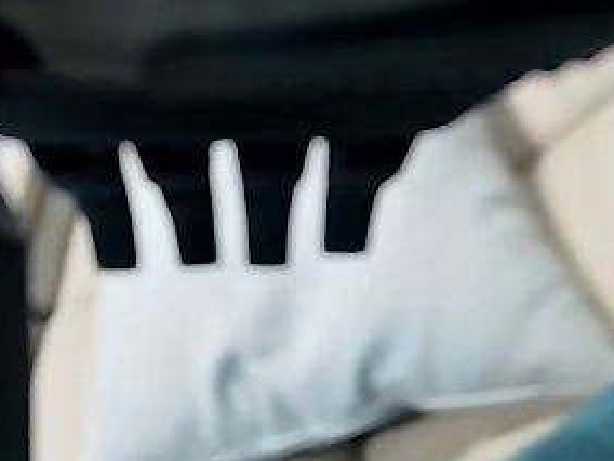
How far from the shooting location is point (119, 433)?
498 millimetres

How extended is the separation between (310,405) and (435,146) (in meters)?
0.187

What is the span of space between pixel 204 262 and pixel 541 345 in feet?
0.865

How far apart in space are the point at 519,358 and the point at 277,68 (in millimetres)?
328

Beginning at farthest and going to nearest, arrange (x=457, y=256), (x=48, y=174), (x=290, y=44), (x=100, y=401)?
(x=100, y=401) → (x=457, y=256) → (x=48, y=174) → (x=290, y=44)

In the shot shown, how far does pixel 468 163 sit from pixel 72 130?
0.356 meters

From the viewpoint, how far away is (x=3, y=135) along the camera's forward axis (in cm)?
7.4

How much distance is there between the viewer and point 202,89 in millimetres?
64

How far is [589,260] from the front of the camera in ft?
1.170

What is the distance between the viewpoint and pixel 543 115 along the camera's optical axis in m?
0.427

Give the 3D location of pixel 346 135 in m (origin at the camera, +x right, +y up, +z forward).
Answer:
(0.005, 0.012, 0.085)

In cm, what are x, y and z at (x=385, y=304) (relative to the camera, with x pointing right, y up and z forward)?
(4.6, -4.4, 39.1)

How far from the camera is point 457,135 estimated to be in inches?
16.66

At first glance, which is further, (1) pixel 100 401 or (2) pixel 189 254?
(1) pixel 100 401

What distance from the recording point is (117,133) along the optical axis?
0.077 metres

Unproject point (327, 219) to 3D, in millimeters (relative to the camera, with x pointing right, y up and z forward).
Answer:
(4, 2, 126)

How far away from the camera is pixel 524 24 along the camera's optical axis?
2.28 inches

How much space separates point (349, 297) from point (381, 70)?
351 mm

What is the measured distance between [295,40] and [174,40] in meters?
0.010

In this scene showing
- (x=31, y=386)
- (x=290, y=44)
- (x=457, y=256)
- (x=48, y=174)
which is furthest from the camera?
(x=457, y=256)

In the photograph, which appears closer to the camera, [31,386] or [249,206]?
[31,386]

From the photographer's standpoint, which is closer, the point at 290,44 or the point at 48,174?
the point at 290,44

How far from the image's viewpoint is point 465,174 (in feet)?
1.327
